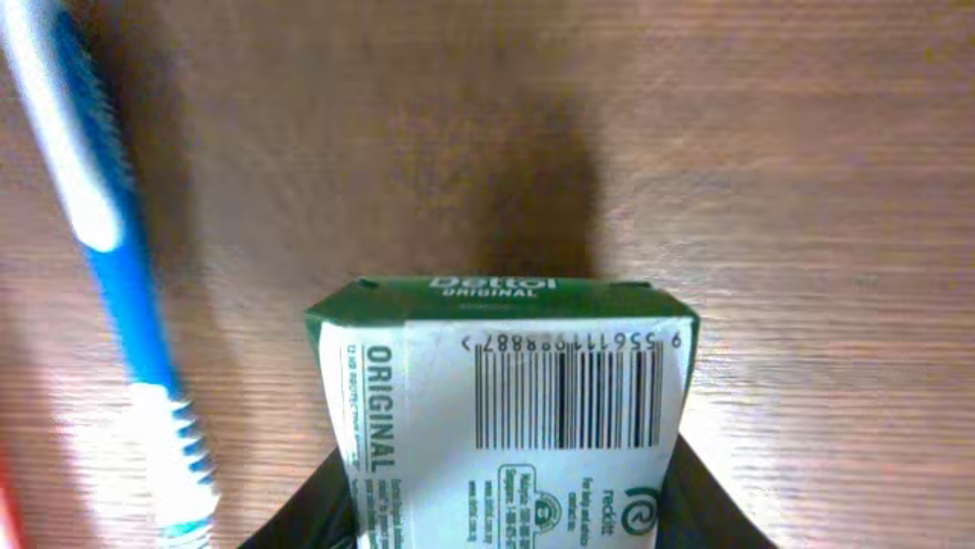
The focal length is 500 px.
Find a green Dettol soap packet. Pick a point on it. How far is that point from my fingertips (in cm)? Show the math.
Where the fingertips would meet: at (482, 454), depth: about 9.5 cm
Green Dettol soap packet: at (506, 380), depth: about 6.5 cm
Forward = object depth - fingertip depth = 6.5 - 9.5 = -3.0 cm
Right of the fingertips: about 0.3 cm
Down from the fingertips: about -2.1 cm
Total distance = sqrt(forward^2 + right^2 + down^2) = sqrt((-3.0)^2 + 0.3^2 + (-2.1)^2) = 3.7 cm
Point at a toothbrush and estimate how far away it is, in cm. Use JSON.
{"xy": [66, 104], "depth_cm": 8.9}
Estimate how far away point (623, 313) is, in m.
0.07
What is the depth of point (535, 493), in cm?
6.7
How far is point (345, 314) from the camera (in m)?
0.07
